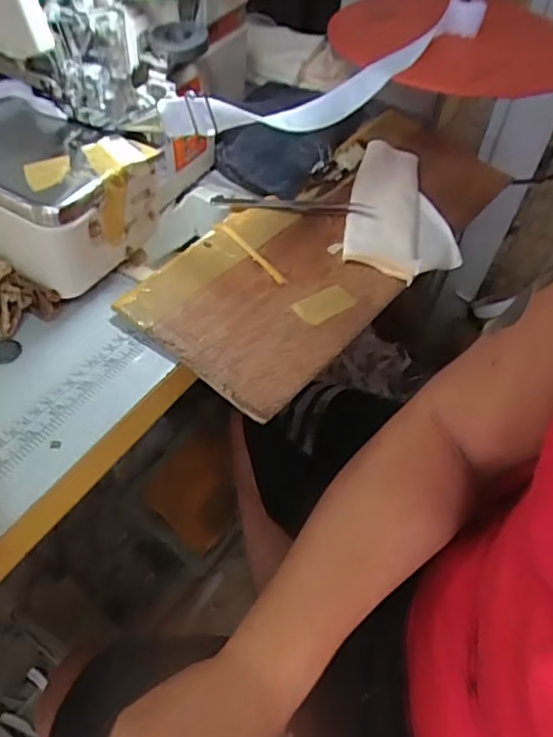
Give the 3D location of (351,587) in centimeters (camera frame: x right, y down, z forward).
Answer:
(4.8, 14.0, 37.4)

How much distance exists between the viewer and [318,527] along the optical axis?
0.387 meters

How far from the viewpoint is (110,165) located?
0.397 metres

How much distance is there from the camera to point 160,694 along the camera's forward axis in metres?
0.316

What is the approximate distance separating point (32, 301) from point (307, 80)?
0.425 metres

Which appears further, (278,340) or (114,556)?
(114,556)

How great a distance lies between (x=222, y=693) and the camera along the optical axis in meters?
0.314

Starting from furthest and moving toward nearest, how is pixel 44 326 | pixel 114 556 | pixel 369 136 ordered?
pixel 114 556, pixel 369 136, pixel 44 326

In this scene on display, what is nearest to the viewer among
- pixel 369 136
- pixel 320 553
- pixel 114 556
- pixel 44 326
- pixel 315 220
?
pixel 320 553

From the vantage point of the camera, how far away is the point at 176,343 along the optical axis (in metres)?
0.413

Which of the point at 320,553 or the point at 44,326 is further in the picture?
the point at 44,326

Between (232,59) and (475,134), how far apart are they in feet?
1.965

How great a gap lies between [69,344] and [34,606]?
0.618 meters

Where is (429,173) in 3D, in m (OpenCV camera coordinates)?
(0.150, -0.193, 0.582)

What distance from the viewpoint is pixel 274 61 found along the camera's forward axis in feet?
2.215

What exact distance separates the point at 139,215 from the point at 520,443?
0.311 meters

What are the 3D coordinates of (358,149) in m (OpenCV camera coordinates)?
(0.081, -0.217, 0.582)

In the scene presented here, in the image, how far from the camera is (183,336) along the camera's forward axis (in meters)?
0.419

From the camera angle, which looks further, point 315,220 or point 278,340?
point 315,220

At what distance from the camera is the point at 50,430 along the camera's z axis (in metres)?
0.371

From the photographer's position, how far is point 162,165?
19.12 inches

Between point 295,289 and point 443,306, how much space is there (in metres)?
0.842

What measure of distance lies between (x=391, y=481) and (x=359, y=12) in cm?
50.5
